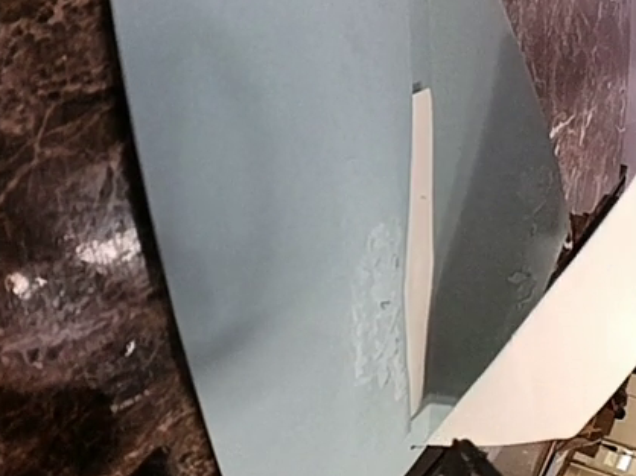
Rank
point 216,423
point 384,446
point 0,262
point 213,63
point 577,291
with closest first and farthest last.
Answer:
point 0,262 → point 213,63 → point 216,423 → point 577,291 → point 384,446

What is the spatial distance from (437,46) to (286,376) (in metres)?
0.110

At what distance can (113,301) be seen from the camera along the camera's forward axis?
92mm

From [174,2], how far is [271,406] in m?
0.102

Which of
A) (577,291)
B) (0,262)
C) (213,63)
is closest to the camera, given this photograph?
(0,262)

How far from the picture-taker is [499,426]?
0.639 ft

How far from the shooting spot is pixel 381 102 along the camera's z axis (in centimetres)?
13.9

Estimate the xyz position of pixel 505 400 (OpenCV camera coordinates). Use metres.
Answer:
(0.072, 0.063, 0.185)

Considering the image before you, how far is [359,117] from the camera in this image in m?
0.134

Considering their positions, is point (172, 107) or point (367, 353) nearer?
point (172, 107)

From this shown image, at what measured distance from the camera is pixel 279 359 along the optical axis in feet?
0.436

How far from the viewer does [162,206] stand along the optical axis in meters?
0.095

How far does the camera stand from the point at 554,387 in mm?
181

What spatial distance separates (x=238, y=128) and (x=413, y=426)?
0.163 meters

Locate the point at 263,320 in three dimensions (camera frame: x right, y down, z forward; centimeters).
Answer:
(-1.3, 2.0, 12.5)

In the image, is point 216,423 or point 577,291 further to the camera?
point 577,291

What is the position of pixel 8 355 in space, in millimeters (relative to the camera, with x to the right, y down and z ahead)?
(-53, 21, 78)

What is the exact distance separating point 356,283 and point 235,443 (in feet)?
0.185

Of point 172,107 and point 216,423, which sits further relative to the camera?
point 216,423

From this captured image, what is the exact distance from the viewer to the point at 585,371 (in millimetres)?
179

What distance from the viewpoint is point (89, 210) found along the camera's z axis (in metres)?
0.084

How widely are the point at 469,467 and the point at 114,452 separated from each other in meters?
0.071

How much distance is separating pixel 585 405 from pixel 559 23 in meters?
0.212
